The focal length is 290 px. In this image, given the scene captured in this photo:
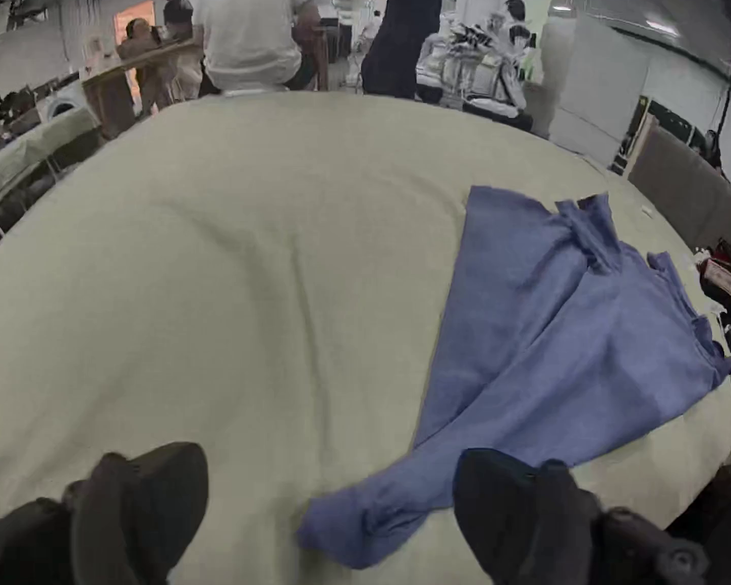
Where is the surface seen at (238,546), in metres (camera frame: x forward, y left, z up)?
(0.103, 0.064, -0.135)

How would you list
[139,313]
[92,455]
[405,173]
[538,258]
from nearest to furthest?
[92,455]
[139,313]
[538,258]
[405,173]

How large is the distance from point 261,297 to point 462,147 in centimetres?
54.2

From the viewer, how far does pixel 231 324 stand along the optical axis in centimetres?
19.6

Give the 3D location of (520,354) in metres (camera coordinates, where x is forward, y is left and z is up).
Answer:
(0.212, -0.127, -0.047)

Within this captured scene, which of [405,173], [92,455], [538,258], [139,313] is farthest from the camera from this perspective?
[405,173]

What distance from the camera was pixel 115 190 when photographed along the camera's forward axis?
328 millimetres

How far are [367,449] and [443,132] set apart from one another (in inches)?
27.12

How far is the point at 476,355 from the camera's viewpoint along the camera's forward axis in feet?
0.67

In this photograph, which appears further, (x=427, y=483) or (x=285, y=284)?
(x=285, y=284)

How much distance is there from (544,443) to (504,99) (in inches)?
136.66

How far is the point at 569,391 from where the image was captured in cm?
19.1

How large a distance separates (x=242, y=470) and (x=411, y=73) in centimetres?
189.9

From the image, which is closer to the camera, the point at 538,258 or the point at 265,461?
the point at 265,461

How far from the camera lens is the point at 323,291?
22.9cm

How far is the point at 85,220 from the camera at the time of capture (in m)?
0.27

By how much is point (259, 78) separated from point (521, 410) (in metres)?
1.36

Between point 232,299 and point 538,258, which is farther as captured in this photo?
point 538,258

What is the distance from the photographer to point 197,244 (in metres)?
0.25

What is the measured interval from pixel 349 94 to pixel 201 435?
39.58 inches

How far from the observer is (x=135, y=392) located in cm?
14.8

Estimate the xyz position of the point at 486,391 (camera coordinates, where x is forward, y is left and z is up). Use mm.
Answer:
(186, -87, -67)

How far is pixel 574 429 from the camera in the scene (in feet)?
0.57
